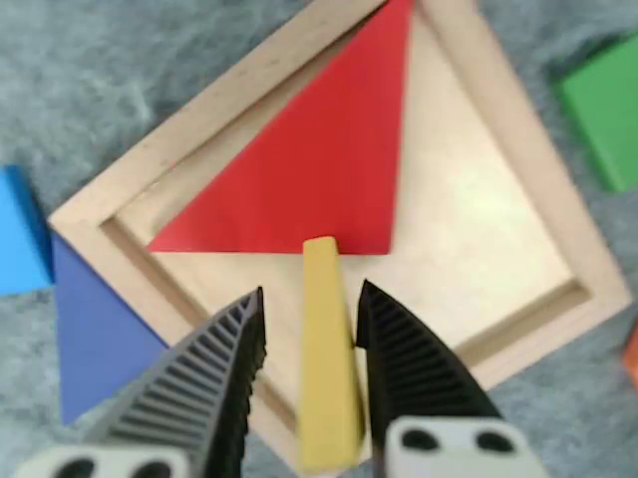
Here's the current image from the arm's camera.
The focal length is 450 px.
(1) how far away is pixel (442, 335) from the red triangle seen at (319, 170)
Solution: Somewhere around 67mm.
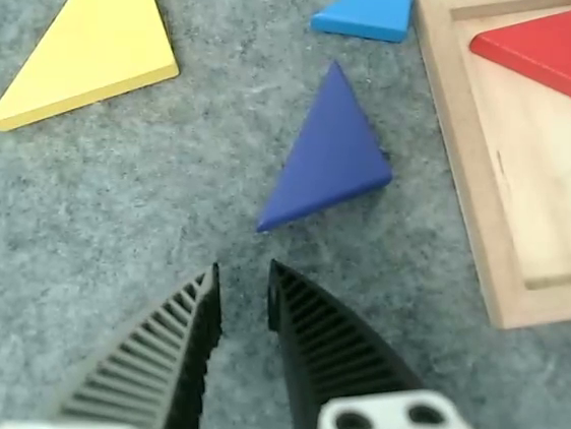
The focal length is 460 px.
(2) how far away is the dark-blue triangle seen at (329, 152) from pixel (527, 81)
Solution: Somewhere around 73mm.
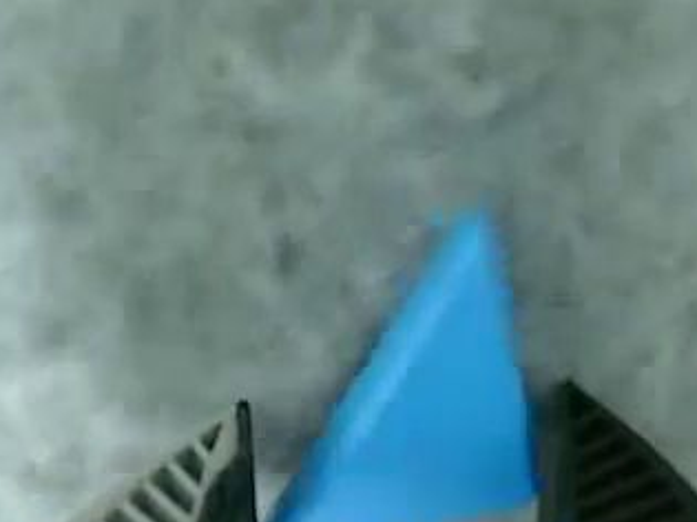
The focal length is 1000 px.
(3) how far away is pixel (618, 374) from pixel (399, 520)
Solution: Somewhere around 30mm.
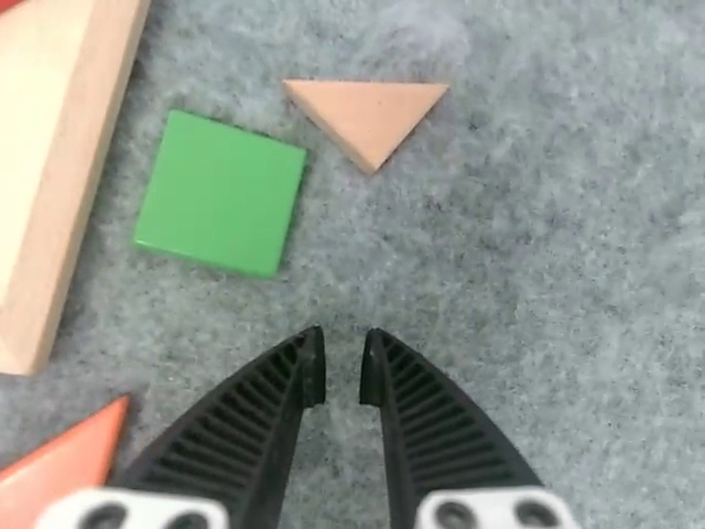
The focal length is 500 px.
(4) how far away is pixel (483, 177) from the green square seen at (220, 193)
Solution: Somewhere around 76mm.
